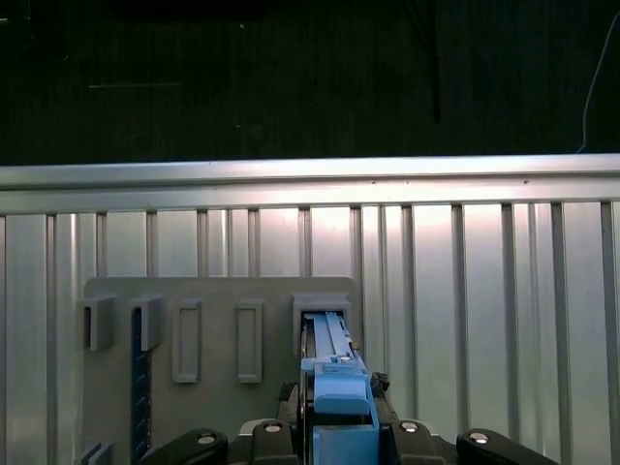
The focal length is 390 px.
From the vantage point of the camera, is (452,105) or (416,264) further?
(452,105)

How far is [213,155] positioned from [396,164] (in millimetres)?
904

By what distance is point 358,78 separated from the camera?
1.121 metres

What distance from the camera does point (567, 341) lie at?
298mm

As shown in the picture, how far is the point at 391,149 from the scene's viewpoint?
1120mm

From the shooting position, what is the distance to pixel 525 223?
0.986ft

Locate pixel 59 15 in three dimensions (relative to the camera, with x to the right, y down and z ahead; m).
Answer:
(-0.731, -0.651, 1.114)

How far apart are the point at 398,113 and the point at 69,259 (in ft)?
3.327

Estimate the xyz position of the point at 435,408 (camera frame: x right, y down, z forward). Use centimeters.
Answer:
(9.8, 13.3, 29.6)

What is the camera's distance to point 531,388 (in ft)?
0.974

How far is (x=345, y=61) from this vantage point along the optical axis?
112.2 cm

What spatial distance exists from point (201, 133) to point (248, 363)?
0.963 metres

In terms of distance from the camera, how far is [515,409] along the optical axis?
296 millimetres

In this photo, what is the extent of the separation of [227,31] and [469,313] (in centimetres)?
111.8

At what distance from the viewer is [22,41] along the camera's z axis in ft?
3.654

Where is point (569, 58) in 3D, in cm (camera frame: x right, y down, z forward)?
(78.6, -54.1, 114.5)

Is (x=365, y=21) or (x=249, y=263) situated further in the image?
(x=365, y=21)

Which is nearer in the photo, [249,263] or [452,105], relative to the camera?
[249,263]

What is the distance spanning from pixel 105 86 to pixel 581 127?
1.420 meters

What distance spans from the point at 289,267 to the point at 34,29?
4.267 ft

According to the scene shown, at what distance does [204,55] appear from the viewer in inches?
44.01
